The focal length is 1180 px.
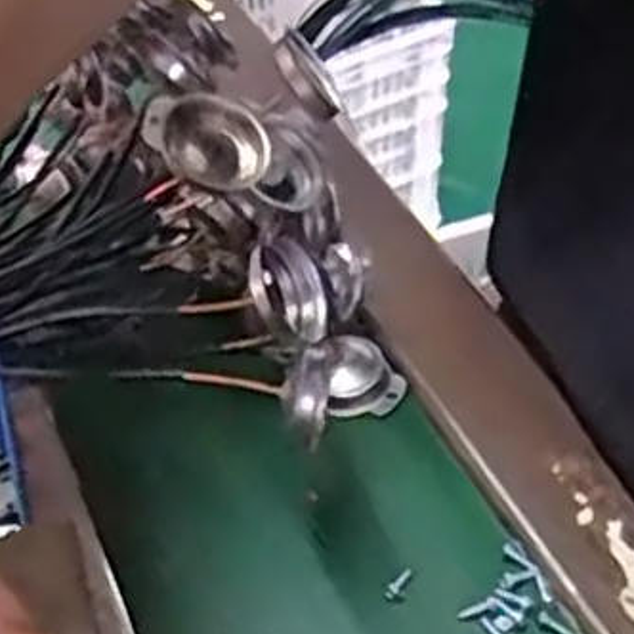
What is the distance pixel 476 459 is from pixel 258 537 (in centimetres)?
6.4

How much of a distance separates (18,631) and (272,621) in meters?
0.09

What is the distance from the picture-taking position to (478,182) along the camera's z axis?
158.2cm

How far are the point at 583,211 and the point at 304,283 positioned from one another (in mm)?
113

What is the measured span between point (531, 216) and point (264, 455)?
0.378 ft

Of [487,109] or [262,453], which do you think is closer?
[262,453]

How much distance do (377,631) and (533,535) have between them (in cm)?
5.0

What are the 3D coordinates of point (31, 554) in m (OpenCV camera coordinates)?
(-0.061, 0.051, 0.248)

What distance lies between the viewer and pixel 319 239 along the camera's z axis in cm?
35.0

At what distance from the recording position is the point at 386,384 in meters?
0.34

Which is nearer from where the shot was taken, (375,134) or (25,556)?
(25,556)

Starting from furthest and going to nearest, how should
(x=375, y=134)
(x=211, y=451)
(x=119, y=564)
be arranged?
(x=375, y=134) → (x=211, y=451) → (x=119, y=564)

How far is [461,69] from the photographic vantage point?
153.3 centimetres

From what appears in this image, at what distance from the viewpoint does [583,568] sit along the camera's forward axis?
0.978ft

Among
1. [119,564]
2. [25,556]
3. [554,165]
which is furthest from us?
[554,165]

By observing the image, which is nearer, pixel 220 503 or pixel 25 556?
pixel 25 556

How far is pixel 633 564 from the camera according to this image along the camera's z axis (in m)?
0.30

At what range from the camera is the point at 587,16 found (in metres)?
0.35

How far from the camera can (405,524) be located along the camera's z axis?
0.31 meters

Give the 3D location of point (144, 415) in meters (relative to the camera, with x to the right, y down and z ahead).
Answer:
(-0.048, 0.028, 0.327)

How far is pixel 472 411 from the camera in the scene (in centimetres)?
33.4

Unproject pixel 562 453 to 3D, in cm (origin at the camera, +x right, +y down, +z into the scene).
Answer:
(6.6, 3.7, 32.4)

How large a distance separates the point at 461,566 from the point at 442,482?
2.9 cm
